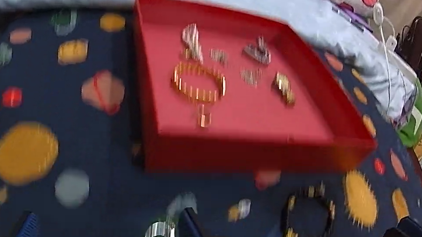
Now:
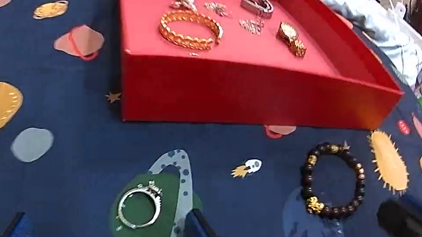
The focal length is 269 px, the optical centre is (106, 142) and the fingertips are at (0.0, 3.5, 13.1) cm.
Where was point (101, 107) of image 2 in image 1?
[126, 157]
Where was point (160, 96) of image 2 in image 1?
[178, 156]
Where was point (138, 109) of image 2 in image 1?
[159, 164]
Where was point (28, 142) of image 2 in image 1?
[67, 187]
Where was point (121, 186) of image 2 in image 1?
[145, 228]
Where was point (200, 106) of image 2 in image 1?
[208, 163]
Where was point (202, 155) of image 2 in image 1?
[206, 202]
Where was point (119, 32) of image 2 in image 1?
[138, 85]
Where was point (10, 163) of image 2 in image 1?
[53, 204]
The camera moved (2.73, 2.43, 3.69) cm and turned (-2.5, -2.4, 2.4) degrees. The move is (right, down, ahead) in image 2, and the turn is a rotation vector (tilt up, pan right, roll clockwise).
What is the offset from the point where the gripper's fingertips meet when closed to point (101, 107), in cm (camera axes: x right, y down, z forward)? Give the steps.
In image 1: (126, 157)
Lens distortion: small
Without the rotation = (126, 157) rotated by (2.5, 2.4, -2.4) degrees = (138, 144)
Parallax in x = 138 - 101 = 37 px
Pixels from centre = 138 - 106 = 32 px
Depth = (focal length × move right - pixels from centre × move ahead) / parallax = (269 × 2.73 - 32 × 3.69) / 37 = (734.37 - 118.08) / 37 = 616.29 / 37 = 16.7 cm
Right of the camera = (x - centre x) × depth / focal length = (101 - 106) × 16.7 / 269 = -0.3 cm
Down from the camera = (y - centre y) × depth / focal length = (107 - 142) × 16.7 / 269 = -2.2 cm
From the fingertips = (right, down, depth) - fingertips = (-0.3, -2.2, 16.7) - (0.0, 3.5, 13.1) = (-0.3, -5.7, 3.6) cm
If I closed now, would that point be between the fingertips? no
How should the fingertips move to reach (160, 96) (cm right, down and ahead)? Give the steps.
In image 1: (178, 156)
Lens distortion: small
Without the rotation = (178, 156) rotated by (2.5, 2.4, -2.4) degrees = (190, 141)
Parallax in y = 141 - 96 = 45 px
Pixels from centre = 141 - 142 = -1 px
Depth = (focal length × move down - pixels from centre × move ahead) / parallax = (269 × 2.43 - (-1) × 3.69) / 45 = (653.67 - (-3.69)) / 45 = 657.36 / 45 = 14.6 cm
Right of the camera = (x - centre x) × depth / focal length = (160 - 106) × 14.6 / 269 = 2.9 cm
Down from the camera = (y - centre y) × depth / focal length = (96 - 142) × 14.6 / 269 = -2.5 cm
From the fingertips = (right, down, depth) - fingertips = (2.9, -2.5, 14.6) - (0.0, 3.5, 13.1) = (2.9, -6.0, 1.5) cm
If I closed now, would that point be between the fingertips? no
